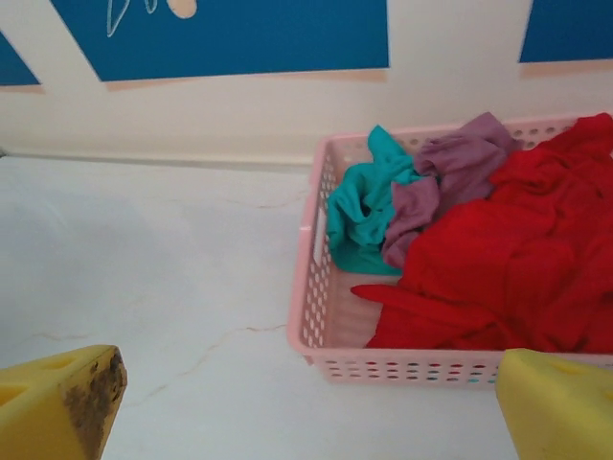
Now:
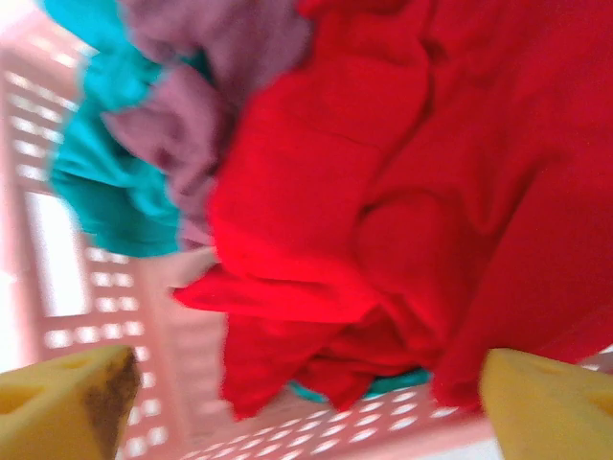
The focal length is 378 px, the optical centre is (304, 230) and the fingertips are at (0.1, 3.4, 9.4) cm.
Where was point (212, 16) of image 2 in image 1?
[456, 165]
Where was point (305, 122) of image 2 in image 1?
[485, 219]
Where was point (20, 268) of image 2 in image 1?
[312, 226]
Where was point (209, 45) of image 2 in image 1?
[445, 175]
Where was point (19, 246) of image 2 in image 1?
[314, 217]
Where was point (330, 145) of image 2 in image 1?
[497, 231]
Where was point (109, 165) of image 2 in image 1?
[357, 208]
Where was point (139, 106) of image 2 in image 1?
[404, 185]
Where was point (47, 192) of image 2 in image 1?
[323, 207]
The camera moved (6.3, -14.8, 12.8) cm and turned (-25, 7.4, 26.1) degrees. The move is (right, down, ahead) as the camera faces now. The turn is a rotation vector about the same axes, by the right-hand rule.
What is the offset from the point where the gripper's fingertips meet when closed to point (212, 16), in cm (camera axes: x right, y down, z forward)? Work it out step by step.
Match in image 1: (456, 165)
Lens distortion: small
With the camera's turn undone = (456, 165) rotated by (25, -7.4, -26.1) degrees = (337, -86)
Parallax in x = 337 - 212 = 125 px
Pixels from centre = 337 - 304 = 33 px
Depth = (focal length * move right - pixels from centre * move ahead) / parallax = (378 * 6.3 - 33 * 12.8) / 125 = (2381.4 - 422.4) / 125 = 1959 / 125 = 15.7 cm
Right of the camera = (x - centre x) * depth / focal length = (212 - 304) * 15.7 / 378 = -3.8 cm
Down from the camera = (y - centre y) * depth / focal length = (16 - 230) * 15.7 / 378 = -8.9 cm
From the fingertips = (right, down, depth) - fingertips = (-3.8, -8.9, 15.7) - (0.1, 3.4, 9.4) = (-3.9, -12.3, 6.3) cm
Between the fingers? no
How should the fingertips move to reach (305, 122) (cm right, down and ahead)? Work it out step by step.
Match in image 1: (485, 219)
Lens distortion: small
With the camera's turn undone = (485, 219) rotated by (25, -7.4, -26.1) degrees = (388, -30)
Parallax in y = -30 - 122 = -152 px
Pixels from centre = -30 - 230 = -260 px
Depth = (focal length * move down - pixels from centre * move ahead) / parallax = (378 * (-14.8) - (-260) * 12.8) / (-152) = (-5594.4 - (-3328)) / (-152) = -2266.4 / (-152) = 14.9 cm
Right of the camera = (x - centre x) * depth / focal length = (305 - 304) * 14.9 / 378 = 0.0 cm
Down from the camera = (y - centre y) * depth / focal length = (122 - 230) * 14.9 / 378 = -4.3 cm
From the fingertips = (right, down, depth) - fingertips = (0.0, -4.3, 14.9) - (0.1, 3.4, 9.4) = (-0.1, -7.7, 5.5) cm
Between the fingers? no
